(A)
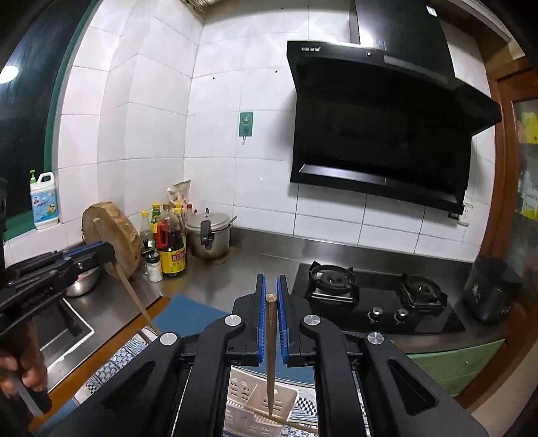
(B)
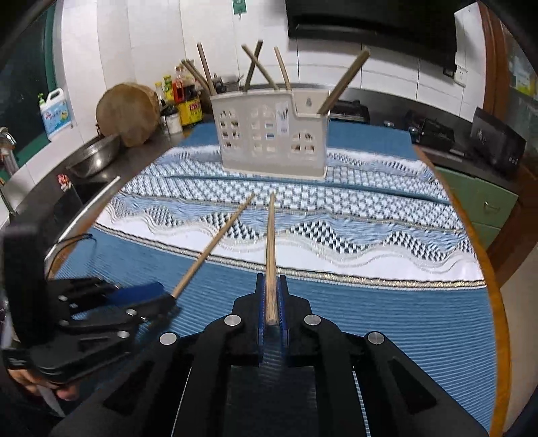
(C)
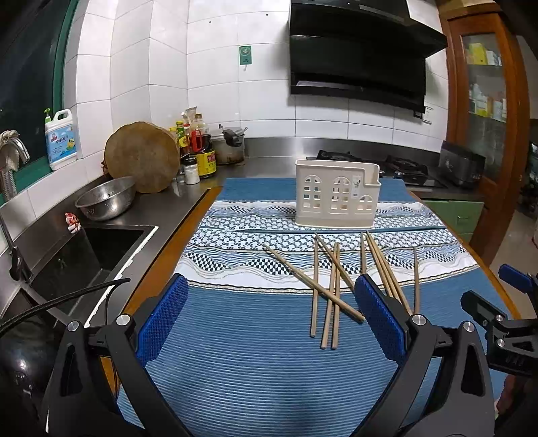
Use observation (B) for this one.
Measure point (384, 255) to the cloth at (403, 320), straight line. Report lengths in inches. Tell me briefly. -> Estimated: 3.3 inches.
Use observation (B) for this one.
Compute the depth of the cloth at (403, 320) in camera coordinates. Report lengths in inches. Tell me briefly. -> Somewhere near 6.2 inches.
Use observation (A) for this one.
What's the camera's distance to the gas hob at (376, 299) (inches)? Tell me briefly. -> Roughly 28.0 inches.
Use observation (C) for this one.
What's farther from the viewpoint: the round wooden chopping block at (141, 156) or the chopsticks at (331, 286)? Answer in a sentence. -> My answer is the round wooden chopping block.
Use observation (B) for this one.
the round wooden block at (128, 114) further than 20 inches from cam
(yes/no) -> Yes.
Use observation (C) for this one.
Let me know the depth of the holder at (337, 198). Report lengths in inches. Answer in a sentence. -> I'd say 17.1 inches.
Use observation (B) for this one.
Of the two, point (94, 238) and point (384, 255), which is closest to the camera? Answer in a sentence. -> Point (384, 255) is nearer the lens.
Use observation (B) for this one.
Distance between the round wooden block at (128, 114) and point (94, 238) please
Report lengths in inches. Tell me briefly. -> 24.8 inches
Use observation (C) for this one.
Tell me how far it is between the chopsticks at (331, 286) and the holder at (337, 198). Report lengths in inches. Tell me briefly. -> 7.8 inches or so.
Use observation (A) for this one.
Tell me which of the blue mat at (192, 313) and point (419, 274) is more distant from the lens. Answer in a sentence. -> Point (419, 274) is further.
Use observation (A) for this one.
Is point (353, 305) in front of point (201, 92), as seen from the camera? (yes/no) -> Yes.
